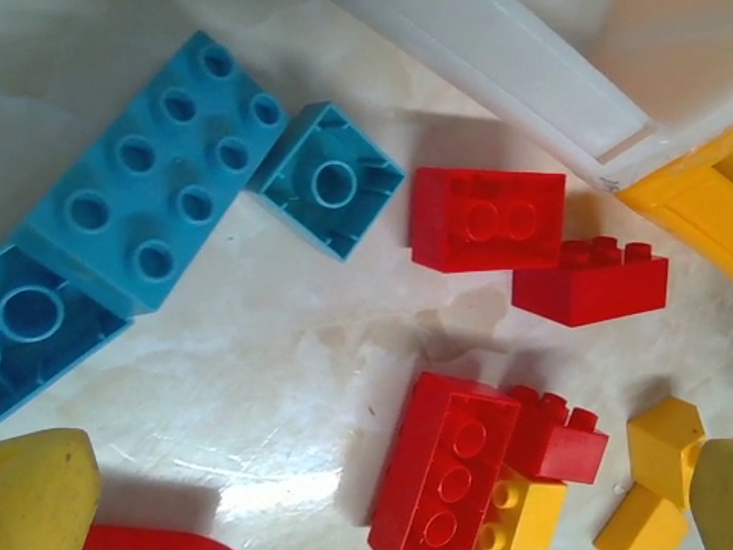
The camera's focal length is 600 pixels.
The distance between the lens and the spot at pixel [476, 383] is 21.7 cm.
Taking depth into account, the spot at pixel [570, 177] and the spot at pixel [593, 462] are 10.7 cm apart.
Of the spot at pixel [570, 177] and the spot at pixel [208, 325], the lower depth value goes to the spot at pixel [208, 325].
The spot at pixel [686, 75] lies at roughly 17.3 cm from the camera.
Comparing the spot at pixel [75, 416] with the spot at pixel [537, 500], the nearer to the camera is the spot at pixel [75, 416].
